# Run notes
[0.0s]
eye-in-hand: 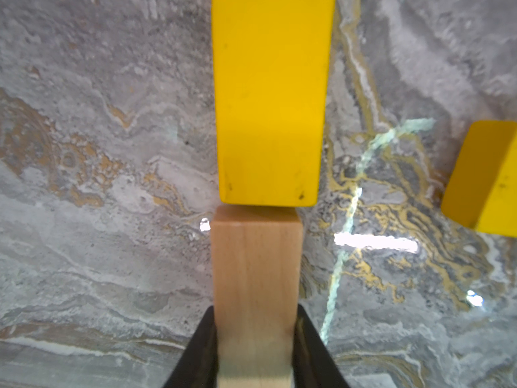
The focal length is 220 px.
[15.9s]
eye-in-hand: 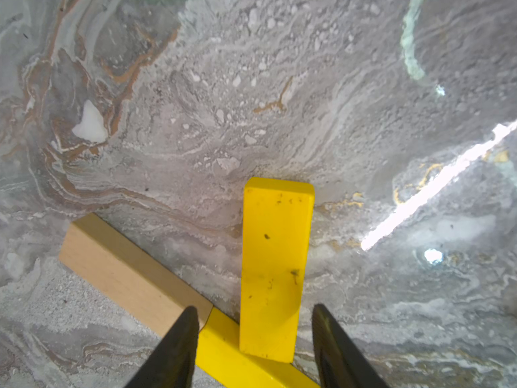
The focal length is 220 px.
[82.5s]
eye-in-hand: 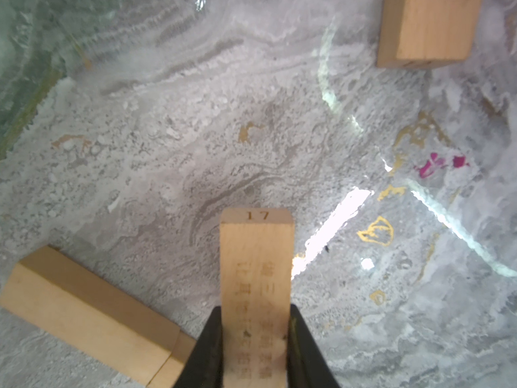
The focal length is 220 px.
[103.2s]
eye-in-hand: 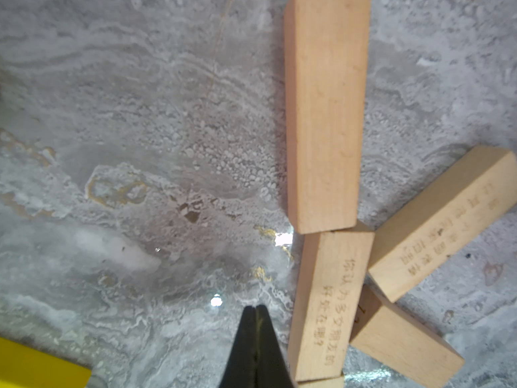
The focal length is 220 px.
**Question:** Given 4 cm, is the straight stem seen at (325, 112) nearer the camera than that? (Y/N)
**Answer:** N

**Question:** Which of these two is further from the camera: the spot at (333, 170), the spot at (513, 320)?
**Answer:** the spot at (513, 320)

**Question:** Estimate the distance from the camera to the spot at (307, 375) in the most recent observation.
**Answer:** 11.1 cm

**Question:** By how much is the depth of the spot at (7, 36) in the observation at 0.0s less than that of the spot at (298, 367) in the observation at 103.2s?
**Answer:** 3.8 cm

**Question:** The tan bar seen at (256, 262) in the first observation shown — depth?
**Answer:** 7.3 cm

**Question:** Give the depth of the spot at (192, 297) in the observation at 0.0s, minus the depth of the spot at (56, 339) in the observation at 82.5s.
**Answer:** -2.1 cm

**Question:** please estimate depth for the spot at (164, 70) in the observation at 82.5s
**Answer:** 8.6 cm

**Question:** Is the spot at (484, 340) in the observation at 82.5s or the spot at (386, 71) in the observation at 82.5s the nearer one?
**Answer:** the spot at (386, 71) in the observation at 82.5s

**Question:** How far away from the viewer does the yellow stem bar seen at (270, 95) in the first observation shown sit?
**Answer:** 5.8 cm

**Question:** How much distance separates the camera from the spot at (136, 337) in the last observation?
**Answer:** 10.6 cm

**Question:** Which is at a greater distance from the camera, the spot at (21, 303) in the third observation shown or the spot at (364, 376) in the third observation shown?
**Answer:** the spot at (364, 376) in the third observation shown

